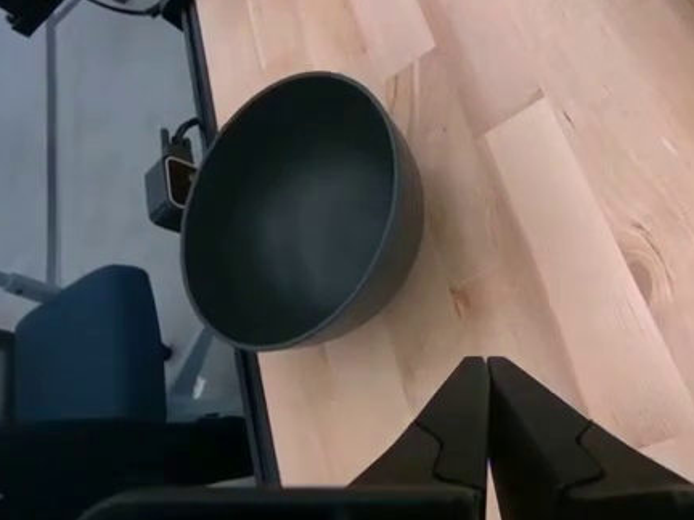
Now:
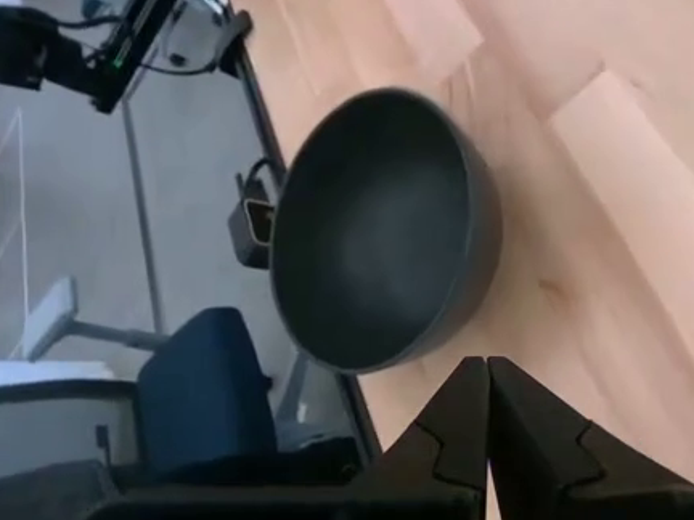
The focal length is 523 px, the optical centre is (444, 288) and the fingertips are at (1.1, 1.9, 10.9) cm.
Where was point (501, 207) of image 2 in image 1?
[424, 210]
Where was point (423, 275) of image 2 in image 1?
[339, 262]
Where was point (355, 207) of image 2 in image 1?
[281, 185]
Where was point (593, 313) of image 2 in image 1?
[496, 327]
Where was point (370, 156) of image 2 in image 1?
[304, 136]
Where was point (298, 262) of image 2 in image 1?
[211, 229]
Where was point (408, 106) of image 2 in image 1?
[350, 94]
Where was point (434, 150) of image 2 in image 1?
[367, 141]
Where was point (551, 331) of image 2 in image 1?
[455, 337]
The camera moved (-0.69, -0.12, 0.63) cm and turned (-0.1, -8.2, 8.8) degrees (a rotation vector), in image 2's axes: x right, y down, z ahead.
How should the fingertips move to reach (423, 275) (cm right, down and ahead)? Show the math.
Same point in image 1: (339, 262)
Lens distortion: small
With the camera's turn undone = (339, 262) rotated by (0.1, 8.2, -8.8) degrees = (412, 272)
Disparity in x = 412 - 423 = -11 px
Pixels from centre = 412 - 444 = -32 px
Depth = (focal length * move right - pixels from centre * move ahead) / disparity = (523 * (-0.69) - (-32) * 0.63) / (-11) = (-360.87 - (-20.16)) / (-11) = -340.71 / (-11) = 31.0 cm
Right of the camera = (x - centre x) * depth / focal length = (423 - 444) * 31.0 / 523 = -1.2 cm
Down from the camera = (y - centre y) * depth / focal length = (275 - 288) * 31.0 / 523 = -0.8 cm
Offset = (right, down, depth) - fingertips = (-1.2, -0.8, 31.0) - (1.1, 1.9, 10.9) = (-2.3, -2.7, 20.1) cm
Between the fingers? no
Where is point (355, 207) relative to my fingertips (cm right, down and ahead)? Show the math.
Same point in image 1: (281, 185)
Lens distortion: small
With the camera's turn undone = (281, 185) rotated by (0.1, 8.2, -8.8) degrees = (347, 207)
Disparity in x = 347 - 355 = -8 px, too small to triangulate
Depth: about 33.4 cm
Right of the camera = (x - centre x) * depth / focal length = (355 - 444) * 33.4 / 523 = -5.7 cm
Down from the camera = (y - centre y) * depth / focal length = (207 - 288) * 33.4 / 523 = -5.2 cm
Offset = (right, down, depth) - fingertips = (-5.7, -5.2, 33.4) - (1.1, 1.9, 10.9) = (-6.8, -7.1, 22.5) cm
Between the fingers? no
